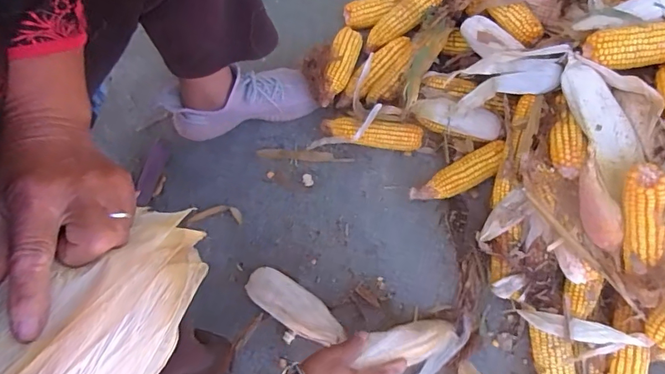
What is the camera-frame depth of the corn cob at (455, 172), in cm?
71.4
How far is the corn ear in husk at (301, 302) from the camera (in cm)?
63.9
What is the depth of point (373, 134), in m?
0.72
